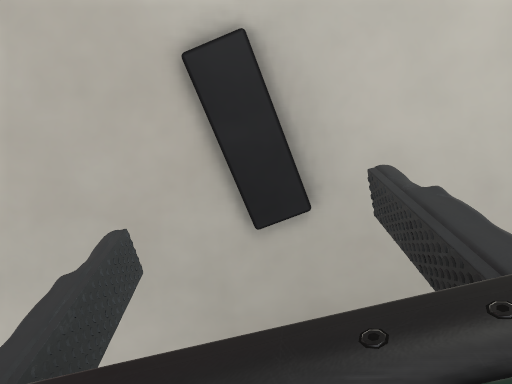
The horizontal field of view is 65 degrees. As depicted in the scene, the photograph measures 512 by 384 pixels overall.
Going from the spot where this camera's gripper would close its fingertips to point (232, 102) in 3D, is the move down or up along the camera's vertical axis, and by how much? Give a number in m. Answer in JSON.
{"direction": "up", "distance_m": 0.094}

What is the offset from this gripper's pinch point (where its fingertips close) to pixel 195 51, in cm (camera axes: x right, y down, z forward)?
(-5.0, -13.4, 16.0)

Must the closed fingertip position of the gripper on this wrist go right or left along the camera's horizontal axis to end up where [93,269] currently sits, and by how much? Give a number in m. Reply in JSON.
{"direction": "left", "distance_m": 0.058}

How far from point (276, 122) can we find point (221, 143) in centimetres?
5.4

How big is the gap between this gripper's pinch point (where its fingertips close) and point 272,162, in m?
0.20

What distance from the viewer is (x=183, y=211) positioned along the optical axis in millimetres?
411

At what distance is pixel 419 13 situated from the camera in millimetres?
356

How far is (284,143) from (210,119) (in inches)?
2.79

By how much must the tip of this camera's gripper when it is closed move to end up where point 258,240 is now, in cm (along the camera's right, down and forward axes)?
(0.5, 3.7, 23.8)

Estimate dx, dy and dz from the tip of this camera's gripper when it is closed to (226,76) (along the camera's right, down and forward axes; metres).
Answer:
(-0.024, -0.115, 0.167)

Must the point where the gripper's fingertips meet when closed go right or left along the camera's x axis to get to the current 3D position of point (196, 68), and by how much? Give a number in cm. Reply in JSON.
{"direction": "left", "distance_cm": 4.9}

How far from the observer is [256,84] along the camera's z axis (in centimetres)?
35.5

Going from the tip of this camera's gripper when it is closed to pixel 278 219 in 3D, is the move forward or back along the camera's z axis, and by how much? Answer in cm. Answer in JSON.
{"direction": "forward", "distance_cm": 21.1}

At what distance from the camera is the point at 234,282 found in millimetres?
438

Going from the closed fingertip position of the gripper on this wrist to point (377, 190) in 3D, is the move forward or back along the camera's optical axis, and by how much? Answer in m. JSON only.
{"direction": "back", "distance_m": 0.020}

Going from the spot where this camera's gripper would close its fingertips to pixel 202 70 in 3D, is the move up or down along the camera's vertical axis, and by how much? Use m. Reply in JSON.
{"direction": "up", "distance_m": 0.119}

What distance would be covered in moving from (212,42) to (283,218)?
0.17m

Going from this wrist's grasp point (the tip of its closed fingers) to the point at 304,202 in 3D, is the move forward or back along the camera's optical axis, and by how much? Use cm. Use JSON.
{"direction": "forward", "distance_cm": 20.6}

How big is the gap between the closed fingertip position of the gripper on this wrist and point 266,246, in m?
0.24

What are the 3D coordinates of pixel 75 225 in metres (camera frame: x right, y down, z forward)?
(-0.185, 0.034, 0.414)
